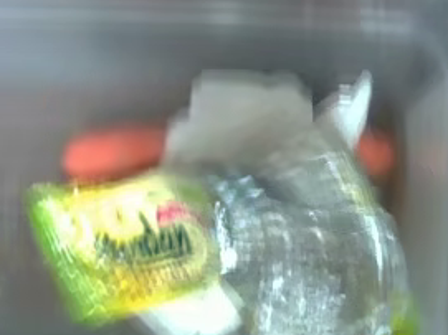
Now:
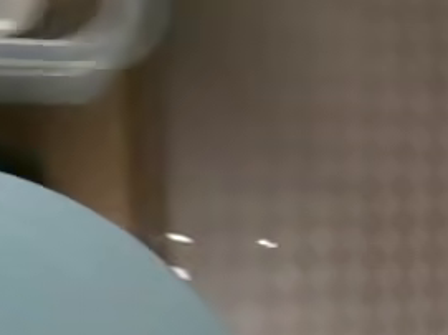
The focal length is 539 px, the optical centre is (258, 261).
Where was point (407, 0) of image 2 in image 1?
out of view
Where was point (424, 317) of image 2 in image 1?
out of view
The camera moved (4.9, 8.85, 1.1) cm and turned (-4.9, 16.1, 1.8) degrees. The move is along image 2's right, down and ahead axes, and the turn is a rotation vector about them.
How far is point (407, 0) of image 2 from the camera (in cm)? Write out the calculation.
In image 1: out of view, so can't triangulate
Depth: about 26.7 cm
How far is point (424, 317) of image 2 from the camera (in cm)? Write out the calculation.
In image 1: out of view, so can't triangulate
Depth: about 28.3 cm
